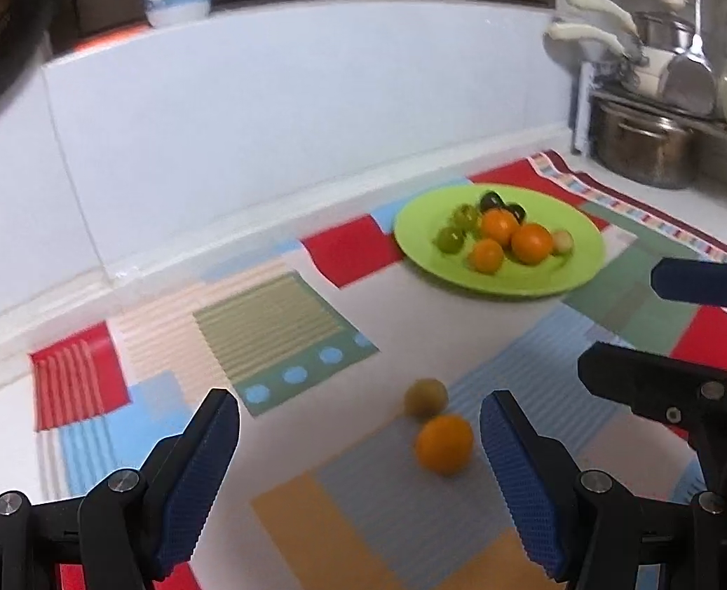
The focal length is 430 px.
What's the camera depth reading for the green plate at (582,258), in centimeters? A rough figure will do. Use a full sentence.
The camera is separated from the green plate at (582,258) by 37 cm.

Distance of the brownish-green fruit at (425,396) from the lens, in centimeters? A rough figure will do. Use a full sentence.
The camera depth at the brownish-green fruit at (425,396) is 25 cm.

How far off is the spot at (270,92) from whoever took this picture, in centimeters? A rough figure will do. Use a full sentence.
From the look of it, the spot at (270,92) is 35 cm from the camera.

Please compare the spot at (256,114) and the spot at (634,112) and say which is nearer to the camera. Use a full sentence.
The spot at (256,114) and the spot at (634,112) differ in depth, and the closer of them is the spot at (256,114).

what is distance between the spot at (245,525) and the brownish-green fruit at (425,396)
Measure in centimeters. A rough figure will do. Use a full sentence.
The real-world distance between the spot at (245,525) and the brownish-green fruit at (425,396) is approximately 13 cm.

